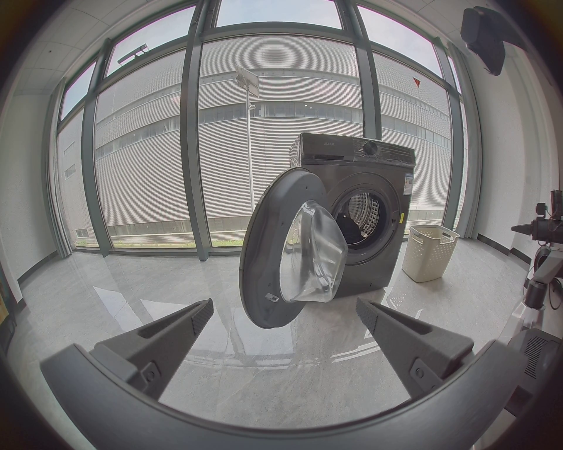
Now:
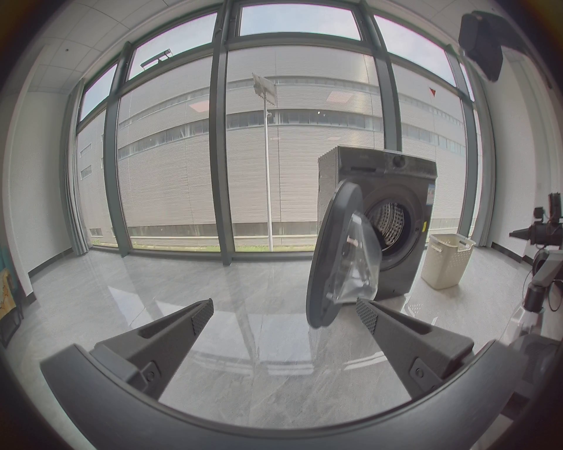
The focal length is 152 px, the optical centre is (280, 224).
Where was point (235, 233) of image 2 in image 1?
[213, 228]
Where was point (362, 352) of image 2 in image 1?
[334, 349]
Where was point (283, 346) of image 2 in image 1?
[252, 342]
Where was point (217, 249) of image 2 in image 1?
[194, 244]
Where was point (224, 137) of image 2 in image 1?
[196, 132]
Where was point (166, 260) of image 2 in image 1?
[147, 257]
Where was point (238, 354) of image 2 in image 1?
[207, 350]
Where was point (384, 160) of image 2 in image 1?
[353, 147]
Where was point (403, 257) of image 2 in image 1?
[380, 250]
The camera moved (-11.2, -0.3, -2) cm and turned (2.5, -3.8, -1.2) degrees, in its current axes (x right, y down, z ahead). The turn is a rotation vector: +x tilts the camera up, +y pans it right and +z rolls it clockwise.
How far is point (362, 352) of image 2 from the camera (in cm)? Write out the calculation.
Match in image 1: (334, 349)
Lens distortion: too large to triangulate
Estimated depth ≈ 50.0 cm
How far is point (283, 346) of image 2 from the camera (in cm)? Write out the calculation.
Match in image 1: (252, 342)
Lens distortion: too large to triangulate
Estimated depth ≈ 58.3 cm
